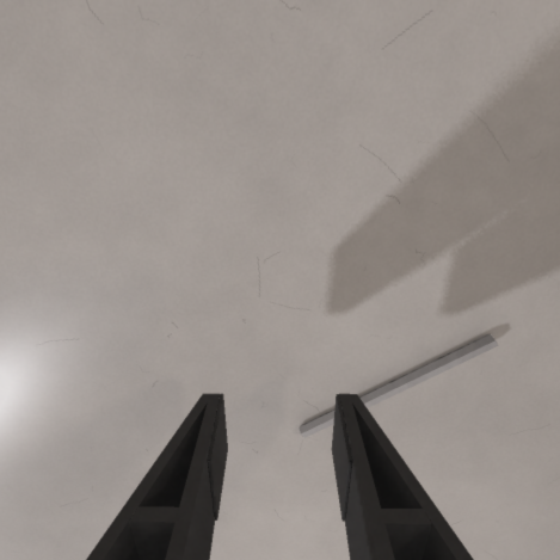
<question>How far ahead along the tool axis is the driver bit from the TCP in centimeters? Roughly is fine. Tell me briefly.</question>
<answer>2 cm along the approach axis.</answer>
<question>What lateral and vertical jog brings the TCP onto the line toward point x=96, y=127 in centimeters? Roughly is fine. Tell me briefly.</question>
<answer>Jog 4 cm left and 6 cm up.</answer>
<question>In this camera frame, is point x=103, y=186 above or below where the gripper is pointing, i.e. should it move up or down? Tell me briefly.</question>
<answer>Move the hand up.</answer>
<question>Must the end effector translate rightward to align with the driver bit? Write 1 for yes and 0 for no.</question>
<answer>1</answer>
